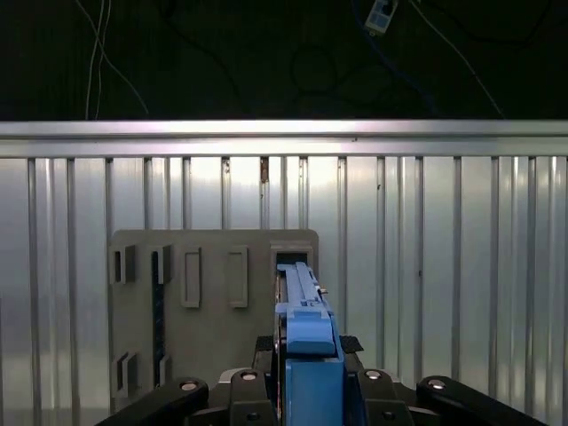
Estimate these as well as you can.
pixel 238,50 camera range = 117.8 centimeters.
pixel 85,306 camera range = 36.2 centimeters.
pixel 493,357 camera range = 36.7 centimeters.
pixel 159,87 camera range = 118.5 centimeters.
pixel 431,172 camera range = 36.1 centimeters.
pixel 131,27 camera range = 118.1 centimeters.
